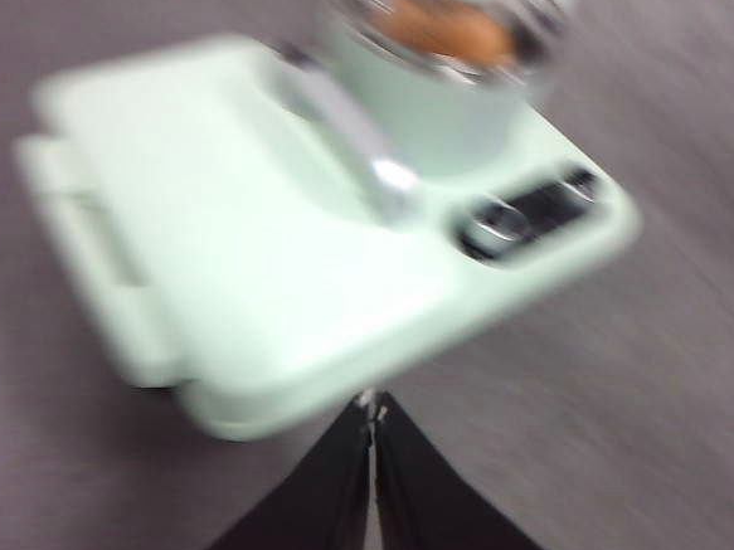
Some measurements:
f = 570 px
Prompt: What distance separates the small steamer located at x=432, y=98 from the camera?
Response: 36.3 centimetres

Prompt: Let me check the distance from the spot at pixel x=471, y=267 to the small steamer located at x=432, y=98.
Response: 11.1 centimetres

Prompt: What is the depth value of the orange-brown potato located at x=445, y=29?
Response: 37.9 centimetres

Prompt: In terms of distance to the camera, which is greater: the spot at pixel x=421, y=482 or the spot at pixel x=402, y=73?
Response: The spot at pixel x=402, y=73

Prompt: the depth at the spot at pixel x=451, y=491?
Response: 8.2 centimetres

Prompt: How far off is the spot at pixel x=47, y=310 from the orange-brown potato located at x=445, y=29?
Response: 31.8 centimetres

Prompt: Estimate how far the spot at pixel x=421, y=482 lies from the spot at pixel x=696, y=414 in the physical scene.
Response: 38.8 centimetres

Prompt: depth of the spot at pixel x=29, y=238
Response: 40.4 centimetres

